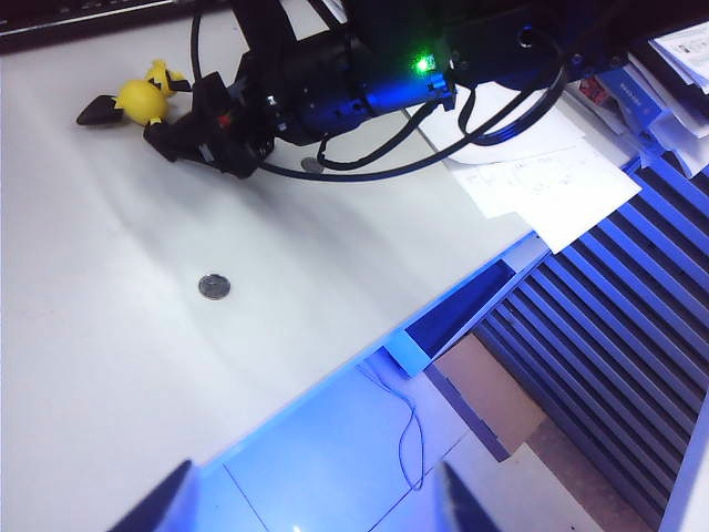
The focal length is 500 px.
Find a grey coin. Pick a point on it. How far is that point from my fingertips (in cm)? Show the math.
Where the fingertips would meet: at (314, 469), depth ≈ 9.5 cm
Grey coin: at (214, 288), depth ≈ 30.9 cm
Forward = object depth - fingertip depth = 30.9 - 9.5 = 21.4 cm
Right of the fingertips ≈ -8.2 cm
Down from the fingertips ≈ -2.5 cm
Straight-line distance = √(forward² + right² + down²) = √(21.4² + (-8.2)² + (-2.5)²) = 23.1 cm
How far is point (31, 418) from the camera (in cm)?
23.5
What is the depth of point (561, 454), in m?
1.303
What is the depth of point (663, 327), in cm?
101.9
